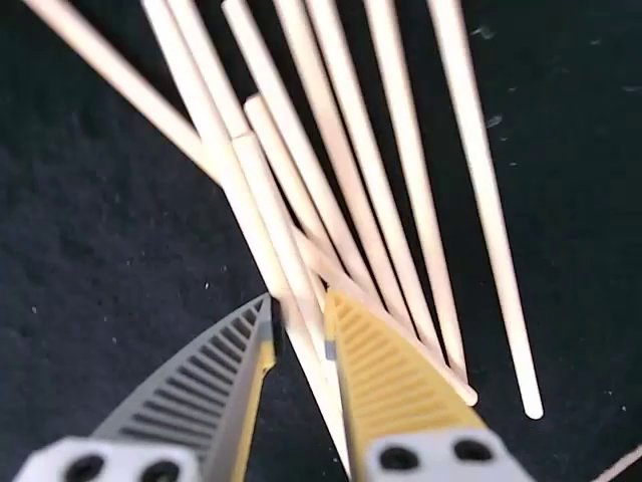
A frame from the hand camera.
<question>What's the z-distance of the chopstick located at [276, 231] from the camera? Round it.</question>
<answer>12 cm</answer>
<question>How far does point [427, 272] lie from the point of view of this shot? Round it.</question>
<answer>14 cm</answer>
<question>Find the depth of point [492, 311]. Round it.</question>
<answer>15 cm</answer>
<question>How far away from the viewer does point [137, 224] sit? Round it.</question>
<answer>14 cm</answer>
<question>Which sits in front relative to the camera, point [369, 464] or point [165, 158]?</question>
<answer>Point [369, 464]</answer>
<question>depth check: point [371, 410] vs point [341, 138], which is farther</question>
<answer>Point [341, 138]</answer>
